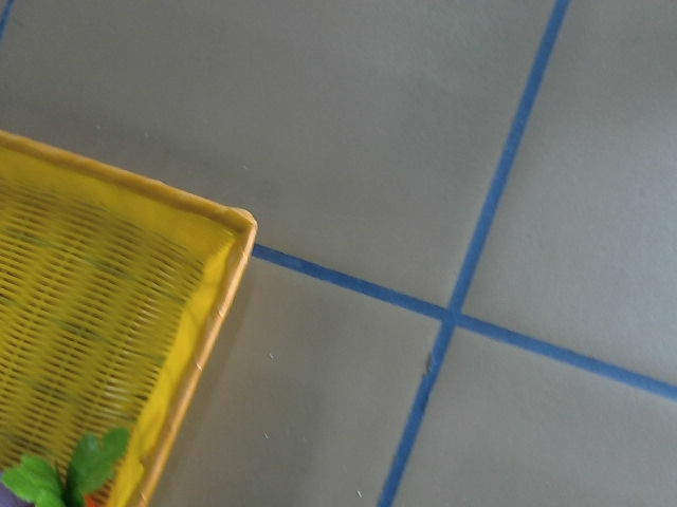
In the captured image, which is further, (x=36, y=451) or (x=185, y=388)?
(x=36, y=451)

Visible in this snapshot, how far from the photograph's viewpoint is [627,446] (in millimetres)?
344

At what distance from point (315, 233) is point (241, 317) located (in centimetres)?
8.2

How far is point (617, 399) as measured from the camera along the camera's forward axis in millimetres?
346

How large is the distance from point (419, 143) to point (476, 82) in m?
0.062

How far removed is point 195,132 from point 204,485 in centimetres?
26.0

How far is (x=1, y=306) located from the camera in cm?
35.5

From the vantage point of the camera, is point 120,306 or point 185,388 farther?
point 120,306

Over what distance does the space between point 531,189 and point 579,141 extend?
1.99 inches

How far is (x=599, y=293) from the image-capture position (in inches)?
13.84

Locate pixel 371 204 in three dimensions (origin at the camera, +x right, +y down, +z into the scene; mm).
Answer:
(24, -35, 362)

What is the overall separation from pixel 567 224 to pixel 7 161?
0.389m

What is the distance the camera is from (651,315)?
34.9 cm

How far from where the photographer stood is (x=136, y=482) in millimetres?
296

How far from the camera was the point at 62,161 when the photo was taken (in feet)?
0.992

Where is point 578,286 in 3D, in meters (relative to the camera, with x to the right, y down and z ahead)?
(0.172, 0.025, 0.352)

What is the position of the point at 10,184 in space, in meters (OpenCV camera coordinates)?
(-0.244, -0.050, 0.360)

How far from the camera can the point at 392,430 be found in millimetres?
350

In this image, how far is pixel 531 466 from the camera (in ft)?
1.133

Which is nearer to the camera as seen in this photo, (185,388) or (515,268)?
(185,388)

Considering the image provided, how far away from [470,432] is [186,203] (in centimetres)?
25.0
